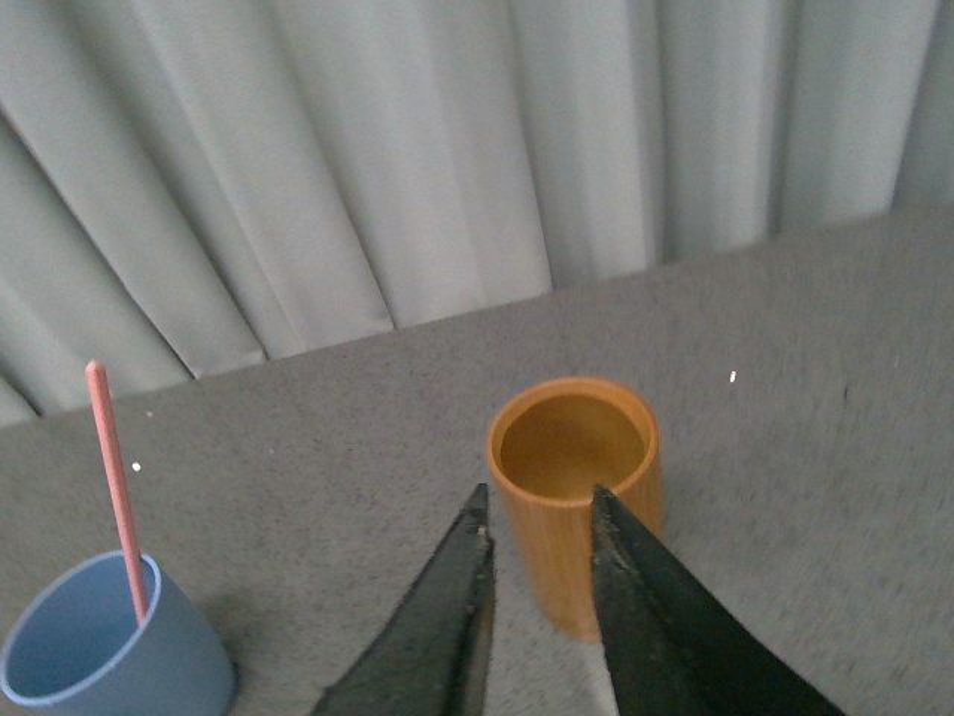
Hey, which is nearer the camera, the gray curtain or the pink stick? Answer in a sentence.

Depth-wise, of the gray curtain and the pink stick, the nearer is the pink stick.

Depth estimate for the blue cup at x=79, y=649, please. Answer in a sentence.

The camera depth at the blue cup at x=79, y=649 is 32.2 cm.

